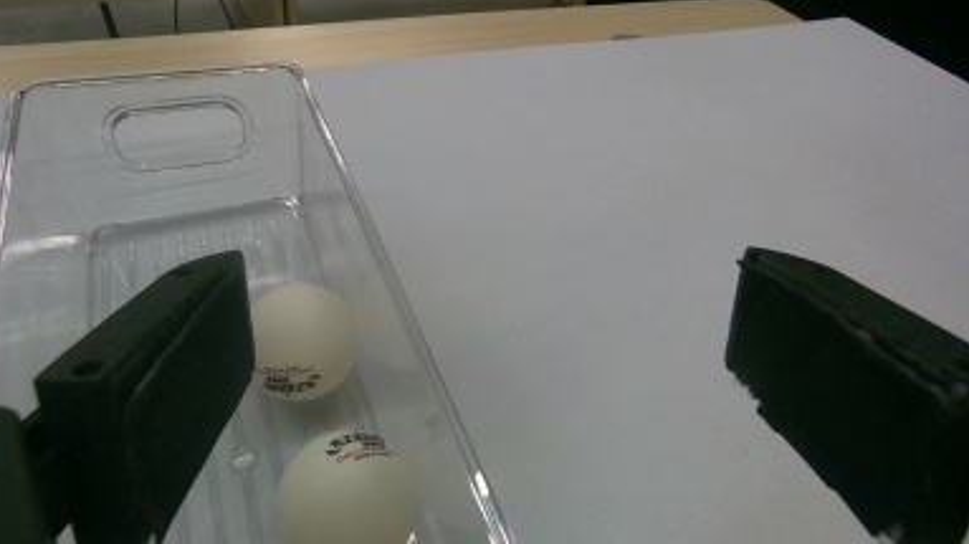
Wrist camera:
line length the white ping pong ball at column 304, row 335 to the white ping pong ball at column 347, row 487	5.1 centimetres
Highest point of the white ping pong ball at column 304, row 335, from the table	4.6 centimetres
